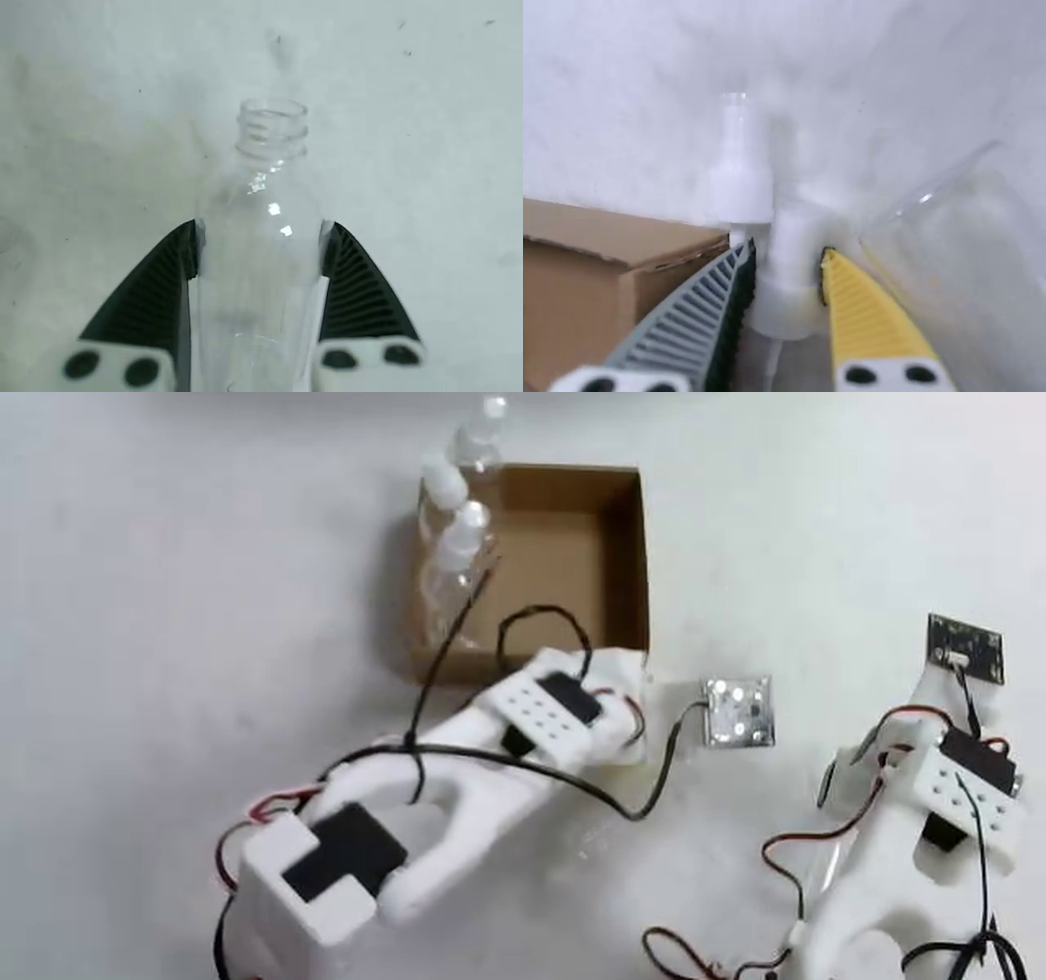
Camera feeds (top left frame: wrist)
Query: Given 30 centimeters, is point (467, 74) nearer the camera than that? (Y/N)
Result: Y
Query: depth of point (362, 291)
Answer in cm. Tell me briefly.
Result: The camera is separated from point (362, 291) by 10.1 centimeters.
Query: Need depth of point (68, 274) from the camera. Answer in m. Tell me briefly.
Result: Point (68, 274) has a depth from the camera of 0.166 meters.
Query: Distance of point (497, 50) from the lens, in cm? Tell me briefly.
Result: The camera sees point (497, 50) at a depth of 14.3 centimeters.
